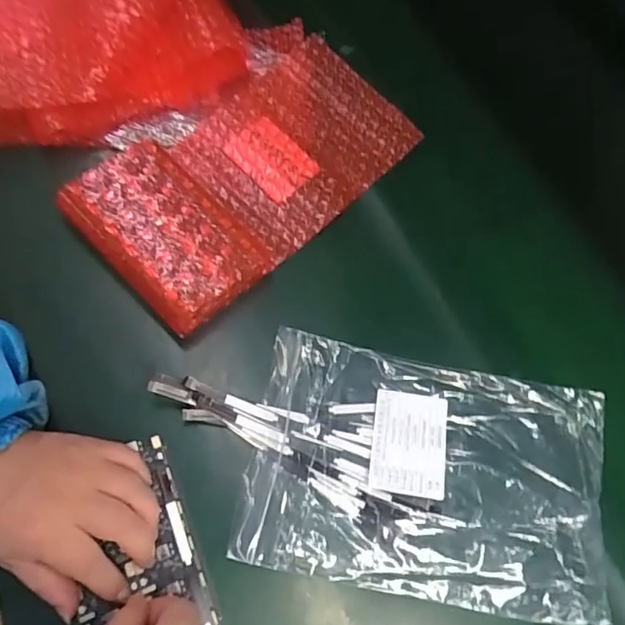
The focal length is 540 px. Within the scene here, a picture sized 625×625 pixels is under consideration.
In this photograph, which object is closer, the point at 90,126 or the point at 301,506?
the point at 301,506

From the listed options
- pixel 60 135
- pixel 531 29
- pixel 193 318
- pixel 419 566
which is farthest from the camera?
pixel 531 29

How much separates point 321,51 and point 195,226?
0.218 m

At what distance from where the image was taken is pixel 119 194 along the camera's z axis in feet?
1.328

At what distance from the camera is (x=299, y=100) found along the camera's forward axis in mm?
482

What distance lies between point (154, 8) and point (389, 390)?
36.6cm

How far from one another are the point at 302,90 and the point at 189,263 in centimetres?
20.6

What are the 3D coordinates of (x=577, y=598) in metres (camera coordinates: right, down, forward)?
(0.162, 0.175, 0.332)

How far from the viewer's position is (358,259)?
423mm

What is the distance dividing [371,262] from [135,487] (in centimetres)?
23.1

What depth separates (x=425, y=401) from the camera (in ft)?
1.267

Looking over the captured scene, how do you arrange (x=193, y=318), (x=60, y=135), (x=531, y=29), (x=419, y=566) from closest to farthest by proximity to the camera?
1. (x=419, y=566)
2. (x=193, y=318)
3. (x=60, y=135)
4. (x=531, y=29)

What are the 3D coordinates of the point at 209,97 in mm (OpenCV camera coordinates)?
(-93, -195, 491)

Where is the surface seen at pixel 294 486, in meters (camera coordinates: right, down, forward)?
(-0.012, 0.115, 0.357)

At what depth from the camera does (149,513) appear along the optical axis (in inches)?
12.75

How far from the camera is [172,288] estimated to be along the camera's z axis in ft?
1.244

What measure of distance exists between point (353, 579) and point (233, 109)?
382 millimetres

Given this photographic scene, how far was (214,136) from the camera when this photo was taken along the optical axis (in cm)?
46.6

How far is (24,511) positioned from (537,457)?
0.325m

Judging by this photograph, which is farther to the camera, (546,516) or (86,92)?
(86,92)

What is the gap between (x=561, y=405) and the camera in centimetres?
39.0

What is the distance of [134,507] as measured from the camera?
1.046 ft

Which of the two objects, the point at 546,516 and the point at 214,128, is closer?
the point at 546,516
